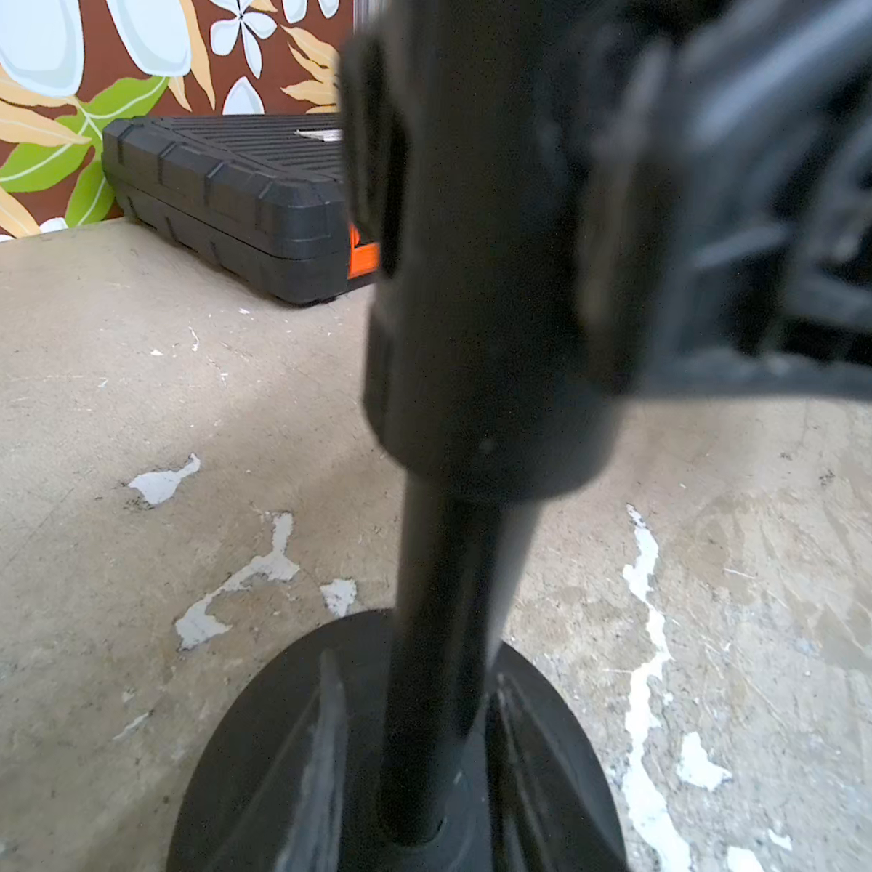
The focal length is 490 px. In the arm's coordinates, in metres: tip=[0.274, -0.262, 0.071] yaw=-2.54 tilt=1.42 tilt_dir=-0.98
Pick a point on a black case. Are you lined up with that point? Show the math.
Black case: at (235, 186)
Going straight down, the gripper lands at: (404, 833)
Error right in the picture ≈ -0.128 m
Error up in the picture ≈ 0.312 m
Picture right, in the arm's axes = (cos(yaw), sin(yaw)) = (cos(-2.54), sin(-2.54)) = (-0.824, -0.566)
Picture up, in the arm's axes = (-sin(yaw), cos(yaw)) = (0.566, -0.824)
Move = error right · picture right + error up · picture up = -0.128 · (-0.824, -0.566) + 0.312 · (0.566, -0.824) = (0.282, -0.185) m
Target = tip + move = (0.274, -0.262) + (0.282, -0.185) = (0.556, -0.447) m
Distance to move = √(0.282² + (-0.185)²) = 0.337 m
Lined up (within 0.02 m)? 0.337 ≥ 0.02, so no
